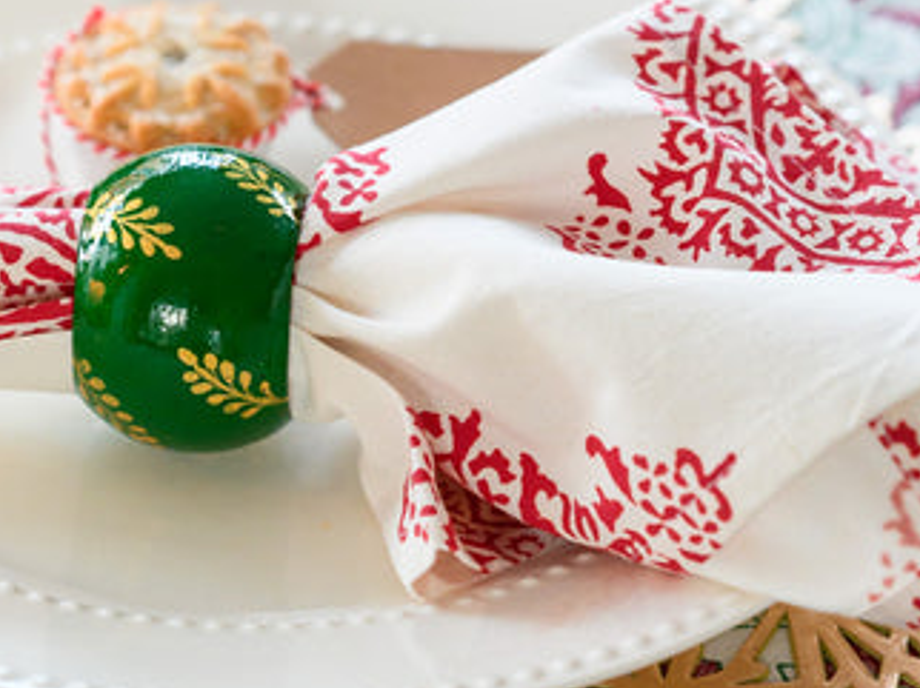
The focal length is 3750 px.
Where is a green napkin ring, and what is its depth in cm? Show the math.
Pixel: (187, 298)
Edges: (178, 446), (198, 147)
Apparent span = sqrt((198 - 178)^2 + (446 - 147)^2) = 300 px
True span ≈ 4.6 cm
Depth = focal length * true span / apparent span = 3750 * 4.6 / 300 = 57.5 cm
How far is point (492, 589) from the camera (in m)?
0.571
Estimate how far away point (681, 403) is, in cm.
56.0
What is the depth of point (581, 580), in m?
0.571
